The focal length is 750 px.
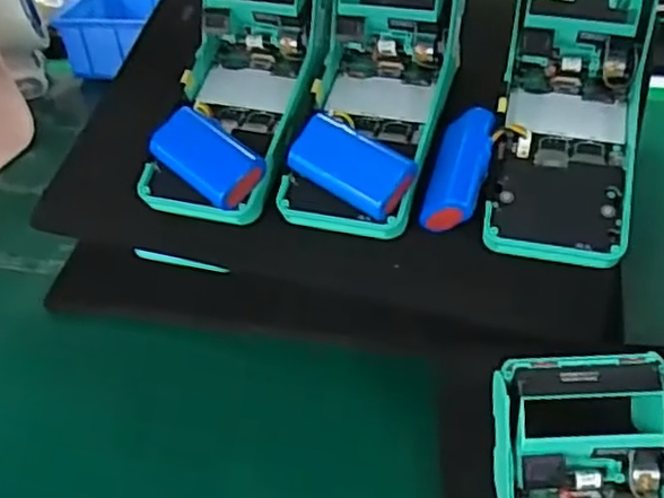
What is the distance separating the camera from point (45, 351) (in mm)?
476

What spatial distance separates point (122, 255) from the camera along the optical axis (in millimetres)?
490

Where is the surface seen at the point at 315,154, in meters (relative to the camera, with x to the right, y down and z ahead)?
(-0.009, -0.052, 0.415)

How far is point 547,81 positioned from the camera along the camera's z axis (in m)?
0.446

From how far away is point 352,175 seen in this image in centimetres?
40.4

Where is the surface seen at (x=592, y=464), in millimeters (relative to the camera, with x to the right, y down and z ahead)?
(115, 95, 327)

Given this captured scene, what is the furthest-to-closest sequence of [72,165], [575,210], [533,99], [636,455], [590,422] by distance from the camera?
[72,165], [533,99], [575,210], [590,422], [636,455]

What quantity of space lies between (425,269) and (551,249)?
0.070 m

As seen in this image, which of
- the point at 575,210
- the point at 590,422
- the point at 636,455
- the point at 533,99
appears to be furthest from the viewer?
the point at 533,99

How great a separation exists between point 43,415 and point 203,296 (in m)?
0.120

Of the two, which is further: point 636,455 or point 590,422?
point 590,422

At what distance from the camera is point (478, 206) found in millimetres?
394

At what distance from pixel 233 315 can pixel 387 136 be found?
0.151m

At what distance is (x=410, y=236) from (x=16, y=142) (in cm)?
34.3

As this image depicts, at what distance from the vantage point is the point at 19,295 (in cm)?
49.6

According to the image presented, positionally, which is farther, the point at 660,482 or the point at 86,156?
the point at 86,156

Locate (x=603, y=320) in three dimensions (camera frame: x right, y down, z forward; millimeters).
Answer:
(139, 36, 380)

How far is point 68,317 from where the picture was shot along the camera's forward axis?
0.481m

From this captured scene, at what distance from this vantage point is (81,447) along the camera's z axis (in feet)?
1.528

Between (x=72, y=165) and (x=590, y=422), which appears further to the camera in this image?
(x=72, y=165)

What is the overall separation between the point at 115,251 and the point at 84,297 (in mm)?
36

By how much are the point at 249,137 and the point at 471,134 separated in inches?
5.32

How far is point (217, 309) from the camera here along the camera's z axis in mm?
485
